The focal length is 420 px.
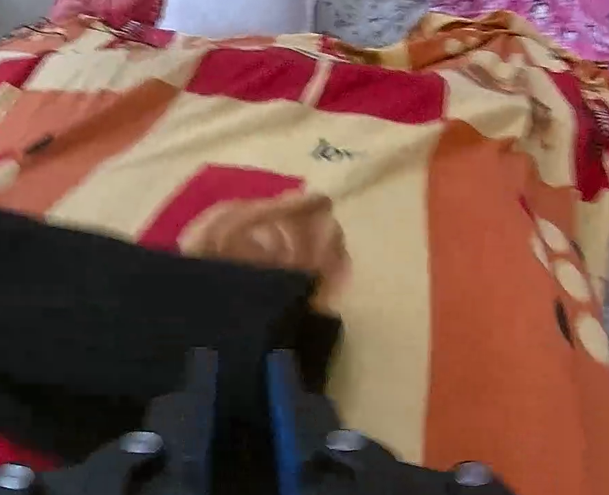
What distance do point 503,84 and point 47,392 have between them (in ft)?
1.904

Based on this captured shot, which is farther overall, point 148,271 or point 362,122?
point 362,122

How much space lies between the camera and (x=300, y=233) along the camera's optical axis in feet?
0.890

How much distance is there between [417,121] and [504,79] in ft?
0.810

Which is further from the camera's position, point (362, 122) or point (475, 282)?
point (362, 122)

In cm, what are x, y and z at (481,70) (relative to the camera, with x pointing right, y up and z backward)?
(24.5, 23.3, -49.9)

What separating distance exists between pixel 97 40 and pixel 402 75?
737mm

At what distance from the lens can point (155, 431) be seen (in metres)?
0.076

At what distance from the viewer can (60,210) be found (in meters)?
0.274

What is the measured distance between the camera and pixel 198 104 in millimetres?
387

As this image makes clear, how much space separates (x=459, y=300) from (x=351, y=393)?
8.7cm

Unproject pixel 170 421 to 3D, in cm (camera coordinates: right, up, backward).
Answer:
(-2.7, -3.6, -7.9)

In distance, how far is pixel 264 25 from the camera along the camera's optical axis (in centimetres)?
81.7

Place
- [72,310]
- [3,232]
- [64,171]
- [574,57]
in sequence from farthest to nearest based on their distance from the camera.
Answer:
1. [574,57]
2. [64,171]
3. [3,232]
4. [72,310]

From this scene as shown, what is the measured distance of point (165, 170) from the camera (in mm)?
319

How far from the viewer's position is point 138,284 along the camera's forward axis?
0.604 ft

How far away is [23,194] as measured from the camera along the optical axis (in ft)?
0.942

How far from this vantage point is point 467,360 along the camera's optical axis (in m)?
0.197

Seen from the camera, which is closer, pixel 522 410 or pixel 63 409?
pixel 63 409

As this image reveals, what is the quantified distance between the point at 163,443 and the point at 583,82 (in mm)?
738

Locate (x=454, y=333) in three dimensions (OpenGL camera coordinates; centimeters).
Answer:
(8.0, -4.5, -21.1)

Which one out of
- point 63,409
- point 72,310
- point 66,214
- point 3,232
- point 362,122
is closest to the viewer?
point 63,409

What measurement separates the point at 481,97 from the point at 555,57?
39.1 centimetres
